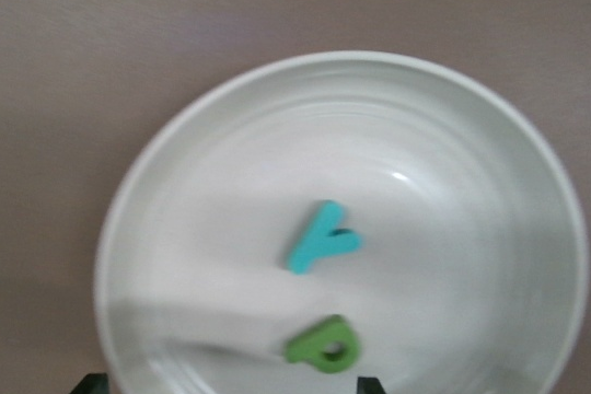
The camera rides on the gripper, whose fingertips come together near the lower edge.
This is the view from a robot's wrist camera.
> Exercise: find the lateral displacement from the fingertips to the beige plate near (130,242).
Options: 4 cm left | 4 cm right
4 cm left
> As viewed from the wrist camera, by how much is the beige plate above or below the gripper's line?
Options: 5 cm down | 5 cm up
5 cm up
